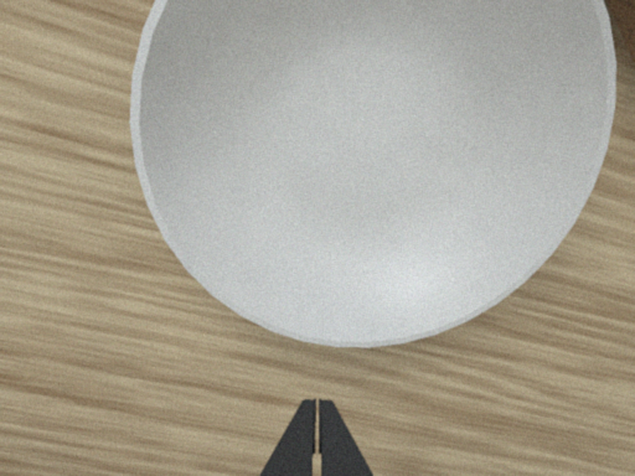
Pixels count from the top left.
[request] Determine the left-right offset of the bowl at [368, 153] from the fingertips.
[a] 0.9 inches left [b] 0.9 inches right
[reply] b
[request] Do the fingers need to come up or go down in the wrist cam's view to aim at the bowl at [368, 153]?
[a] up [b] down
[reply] a
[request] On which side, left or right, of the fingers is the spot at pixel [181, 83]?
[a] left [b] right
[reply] a
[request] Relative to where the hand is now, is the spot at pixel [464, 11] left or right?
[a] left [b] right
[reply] b
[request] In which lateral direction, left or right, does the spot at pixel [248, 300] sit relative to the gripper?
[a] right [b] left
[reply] b
